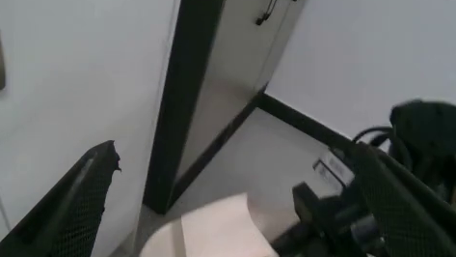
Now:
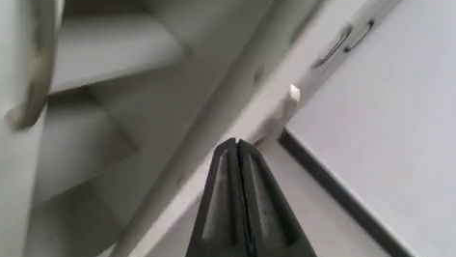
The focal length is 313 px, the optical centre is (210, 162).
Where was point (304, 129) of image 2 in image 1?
[280, 90]
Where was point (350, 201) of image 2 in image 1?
[347, 146]
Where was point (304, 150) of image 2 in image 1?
[289, 110]
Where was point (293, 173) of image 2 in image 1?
[285, 135]
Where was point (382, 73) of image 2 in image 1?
[338, 13]
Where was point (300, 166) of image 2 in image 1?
[291, 127]
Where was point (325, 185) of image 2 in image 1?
[320, 139]
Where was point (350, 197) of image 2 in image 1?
[346, 143]
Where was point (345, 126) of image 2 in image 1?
[320, 74]
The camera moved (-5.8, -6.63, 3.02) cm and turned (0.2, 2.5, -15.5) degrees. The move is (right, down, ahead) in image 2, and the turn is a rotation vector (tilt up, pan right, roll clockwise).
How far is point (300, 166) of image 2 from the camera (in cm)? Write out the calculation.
Same point in image 1: (291, 127)
Lens distortion: small
With the camera's turn undone = (291, 127) rotated by (-0.2, -2.5, 15.5) degrees = (283, 149)
Shift in x = 283 - 300 = -17 px
Pixels from centre = 283 - 210 = 73 px
Depth = (focal length · move right - pixels from centre · move ahead) / shift = (313 · (-5.8) - 73 · 3.02) / (-17) = (-1815.4 - 220.46) / (-17) = -2035.86 / (-17) = 119.8 cm
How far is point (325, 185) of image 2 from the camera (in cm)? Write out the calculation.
Same point in image 1: (320, 139)
Lens distortion: small
With the camera's turn undone = (320, 139) rotated by (-0.2, -2.5, 15.5) degrees = (307, 168)
Shift in x = 307 - 325 = -18 px
Pixels from centre = 307 - 210 = 97 px
Depth = (focal length · move right - pixels from centre · move ahead) / shift = (313 · (-5.8) - 97 · 3.02) / (-18) = (-1815.4 - 292.94) / (-18) = -2108.34 / (-18) = 117.1 cm
